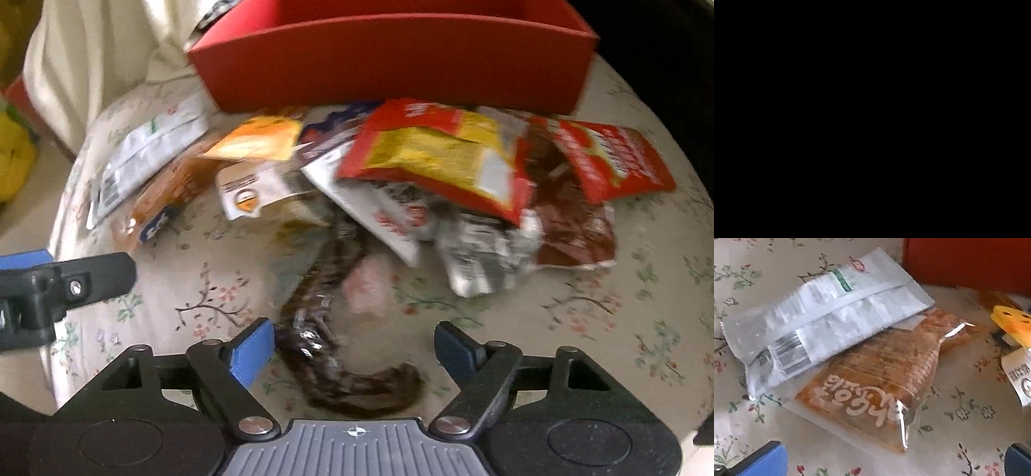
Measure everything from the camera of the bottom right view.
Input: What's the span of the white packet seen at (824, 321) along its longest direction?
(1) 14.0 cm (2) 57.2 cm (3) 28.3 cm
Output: 1
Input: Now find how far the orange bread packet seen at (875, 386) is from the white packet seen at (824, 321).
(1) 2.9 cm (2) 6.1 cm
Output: 2
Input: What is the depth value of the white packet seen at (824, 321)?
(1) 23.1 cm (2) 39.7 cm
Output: 1
